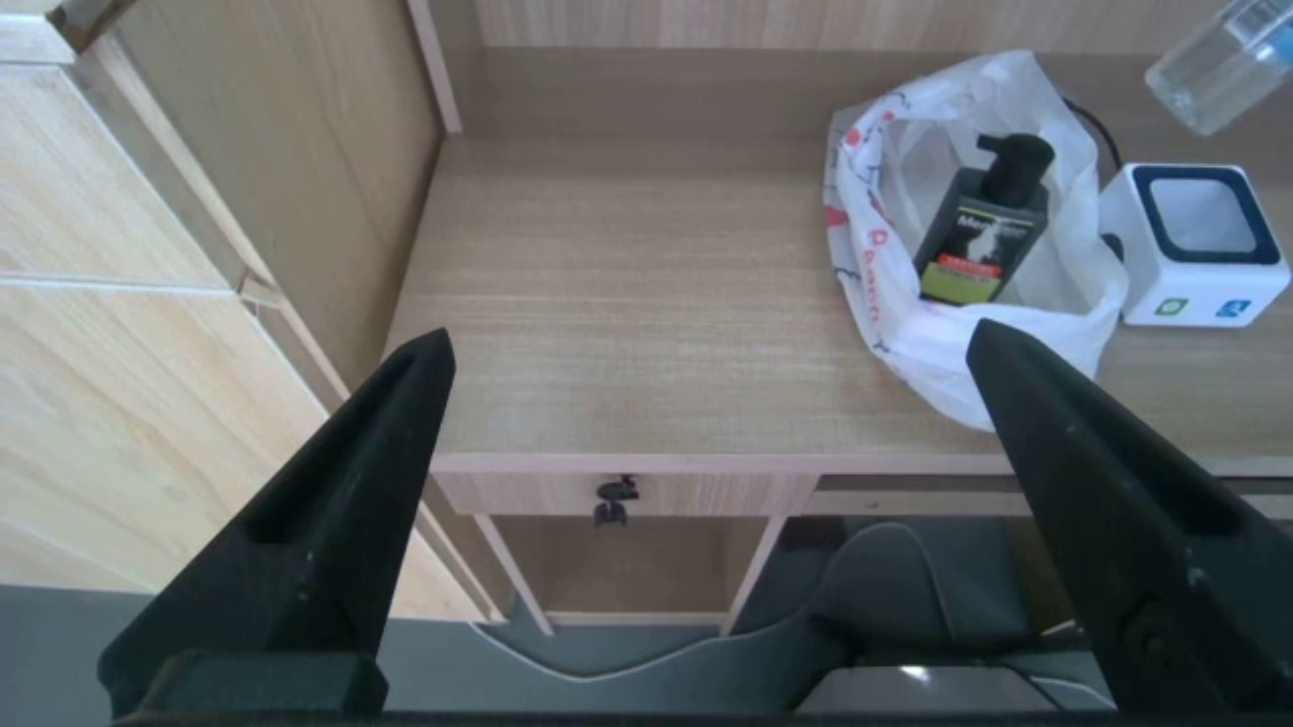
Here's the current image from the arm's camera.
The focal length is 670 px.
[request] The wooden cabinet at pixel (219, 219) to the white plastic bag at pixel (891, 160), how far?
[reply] My estimate is 499 mm.
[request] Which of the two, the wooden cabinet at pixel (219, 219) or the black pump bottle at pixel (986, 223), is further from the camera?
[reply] My answer is the black pump bottle.
